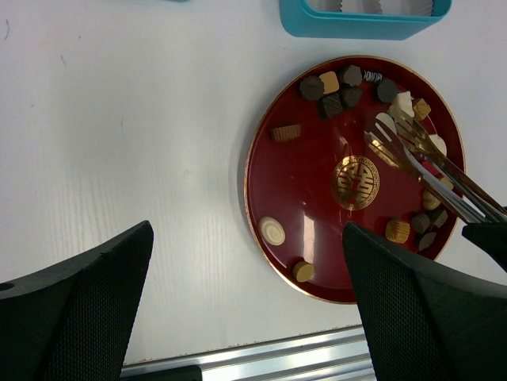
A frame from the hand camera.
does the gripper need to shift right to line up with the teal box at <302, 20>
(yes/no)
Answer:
Yes.
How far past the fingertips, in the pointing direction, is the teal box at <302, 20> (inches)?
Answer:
10.4 in.
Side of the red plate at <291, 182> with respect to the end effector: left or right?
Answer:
Right.
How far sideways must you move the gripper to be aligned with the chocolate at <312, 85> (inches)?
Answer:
2.8 in to the right.
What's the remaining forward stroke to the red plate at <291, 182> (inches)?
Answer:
6.5 in.
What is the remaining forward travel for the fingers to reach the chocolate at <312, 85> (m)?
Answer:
0.236 m.
